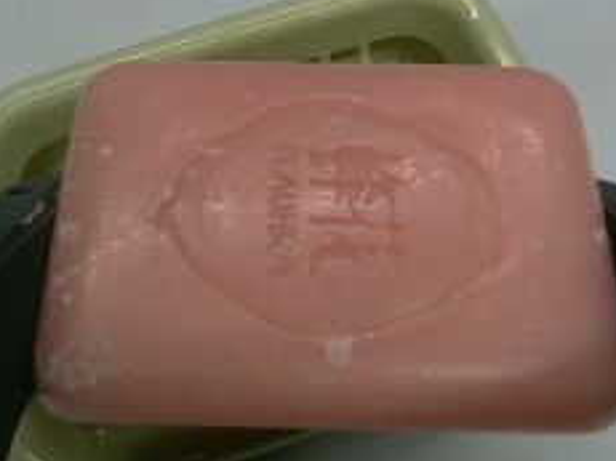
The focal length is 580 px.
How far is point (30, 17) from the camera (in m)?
0.170
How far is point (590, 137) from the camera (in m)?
0.149
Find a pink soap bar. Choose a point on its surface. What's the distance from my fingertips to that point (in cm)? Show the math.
Where the fingertips would meet: at (305, 209), depth ≈ 11.4 cm
Pink soap bar: at (332, 267), depth ≈ 6.7 cm
Ahead = object depth − fingertip depth = 6.7 − 11.4 = -4.7 cm
Right of the fingertips ≈ -0.1 cm
Down from the fingertips ≈ 0.4 cm
Distance = √(ahead² + right² + down²) = √((-4.7)² + (-0.1)² + 0.4²) = 4.7 cm
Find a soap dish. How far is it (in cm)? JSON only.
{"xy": [404, 17], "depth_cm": 13.3}
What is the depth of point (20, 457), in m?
0.091
